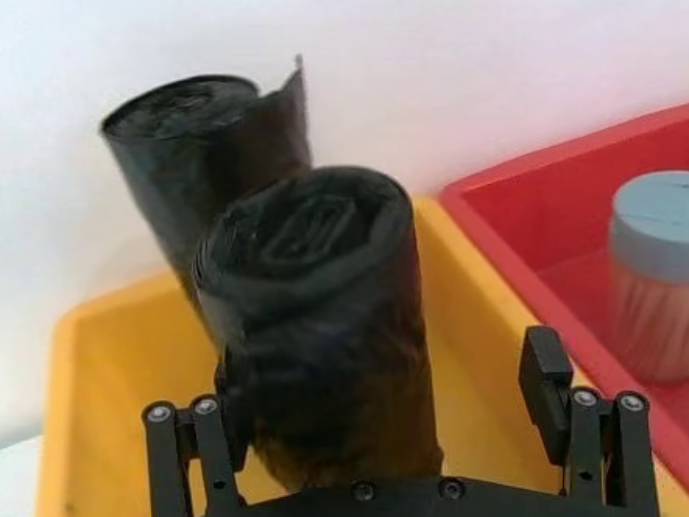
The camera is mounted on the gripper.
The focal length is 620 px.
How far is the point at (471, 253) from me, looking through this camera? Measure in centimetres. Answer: 25.5 cm
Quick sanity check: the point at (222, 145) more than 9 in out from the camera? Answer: no
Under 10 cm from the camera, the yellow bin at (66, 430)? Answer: no
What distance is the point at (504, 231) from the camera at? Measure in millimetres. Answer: 315 mm
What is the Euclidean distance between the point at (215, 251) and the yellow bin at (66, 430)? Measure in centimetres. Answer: 14.3 cm
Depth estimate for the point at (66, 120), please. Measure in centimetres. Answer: 25.4 cm
